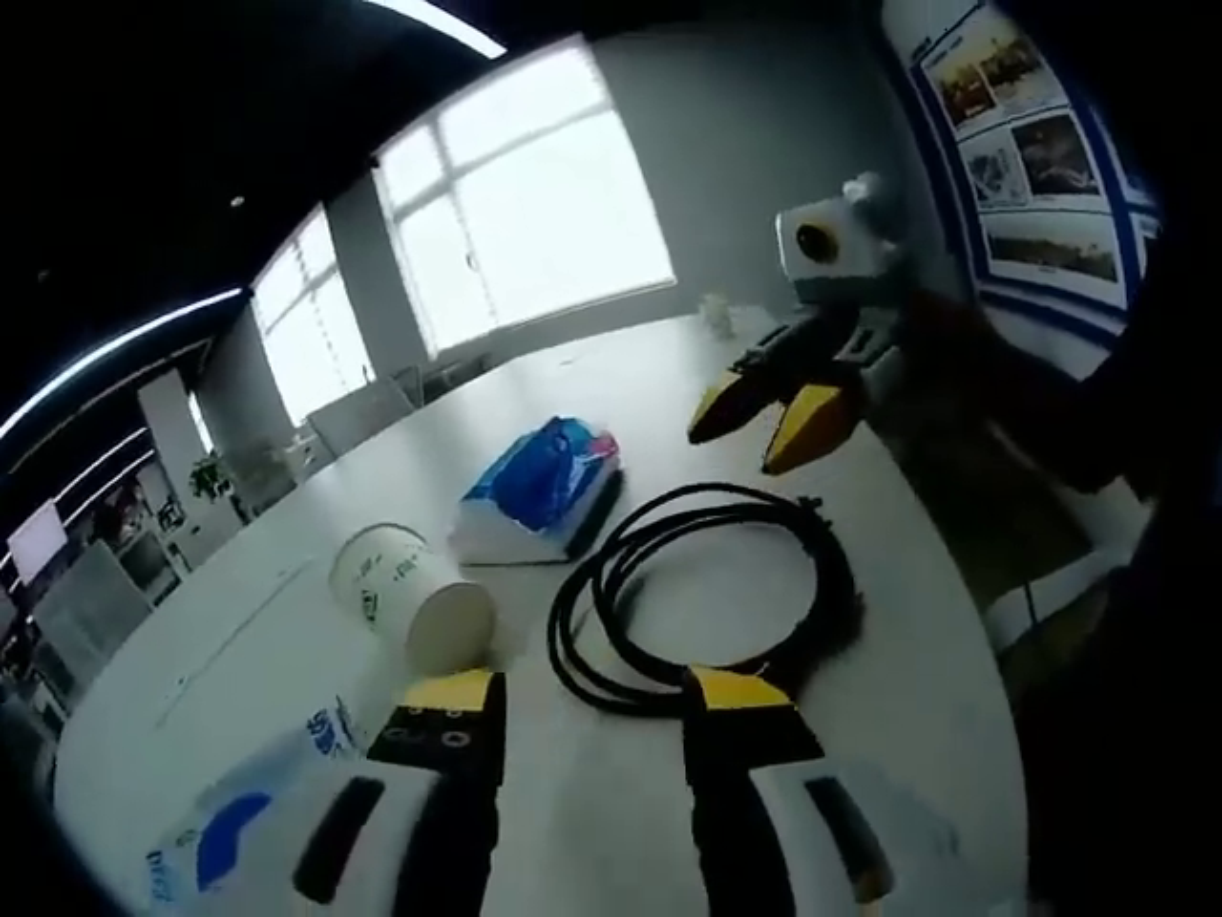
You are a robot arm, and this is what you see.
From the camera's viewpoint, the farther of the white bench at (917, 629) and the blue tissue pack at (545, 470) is the blue tissue pack.
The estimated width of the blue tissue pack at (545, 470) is 3.4 inches.
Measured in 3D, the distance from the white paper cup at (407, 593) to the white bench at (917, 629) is 9.0 inches.
